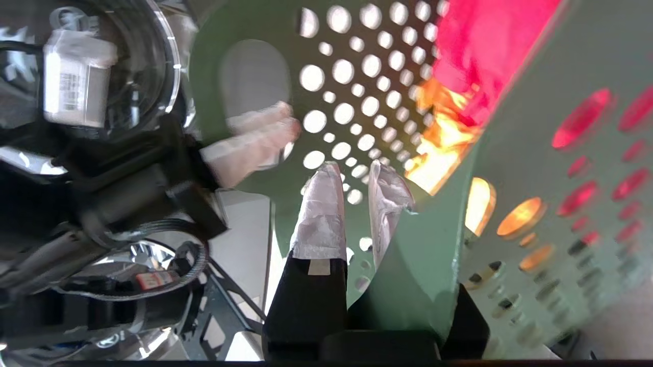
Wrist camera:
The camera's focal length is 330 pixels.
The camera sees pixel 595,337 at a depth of 540 mm.
